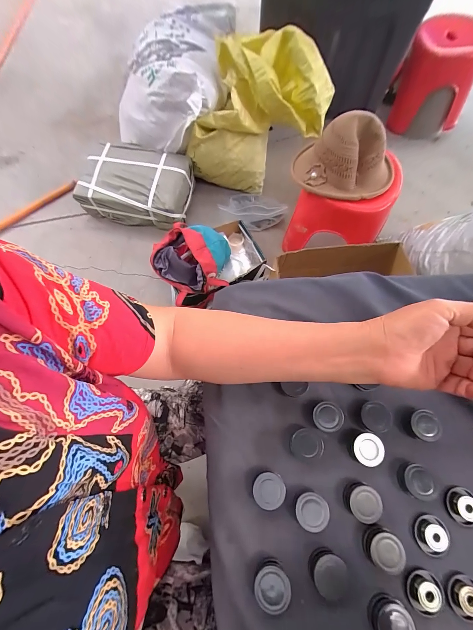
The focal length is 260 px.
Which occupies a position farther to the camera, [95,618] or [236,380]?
[236,380]

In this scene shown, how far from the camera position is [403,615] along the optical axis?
0.764 feet

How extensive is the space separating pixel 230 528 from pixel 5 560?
191 mm

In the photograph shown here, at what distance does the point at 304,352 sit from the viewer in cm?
25.1

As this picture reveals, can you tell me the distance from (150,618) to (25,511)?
287mm

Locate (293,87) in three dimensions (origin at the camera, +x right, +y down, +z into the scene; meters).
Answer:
(0.197, -0.790, 0.914)

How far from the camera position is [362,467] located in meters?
0.289

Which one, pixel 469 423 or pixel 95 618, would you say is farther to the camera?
pixel 469 423

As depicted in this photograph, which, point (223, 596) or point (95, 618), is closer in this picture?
point (95, 618)

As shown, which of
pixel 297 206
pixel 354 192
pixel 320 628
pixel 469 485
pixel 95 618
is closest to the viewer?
pixel 95 618

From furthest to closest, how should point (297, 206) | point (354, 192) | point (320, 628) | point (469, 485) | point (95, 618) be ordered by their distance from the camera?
point (297, 206) → point (354, 192) → point (469, 485) → point (320, 628) → point (95, 618)

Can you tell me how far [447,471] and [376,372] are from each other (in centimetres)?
17.3

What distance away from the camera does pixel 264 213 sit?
0.870 m

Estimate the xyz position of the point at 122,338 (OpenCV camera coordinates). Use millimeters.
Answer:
(-109, 23, 252)

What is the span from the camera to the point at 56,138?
3.688 feet

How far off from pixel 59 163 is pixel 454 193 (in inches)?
69.92

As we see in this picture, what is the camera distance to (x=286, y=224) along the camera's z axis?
102.4cm

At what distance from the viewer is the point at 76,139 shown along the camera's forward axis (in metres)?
1.116

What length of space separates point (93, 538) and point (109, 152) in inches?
43.36

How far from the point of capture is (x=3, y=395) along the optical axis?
0.169 m

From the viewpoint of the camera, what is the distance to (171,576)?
1.162 feet

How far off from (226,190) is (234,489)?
1.039 m

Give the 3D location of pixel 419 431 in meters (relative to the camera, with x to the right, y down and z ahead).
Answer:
(0.205, 0.131, 0.293)
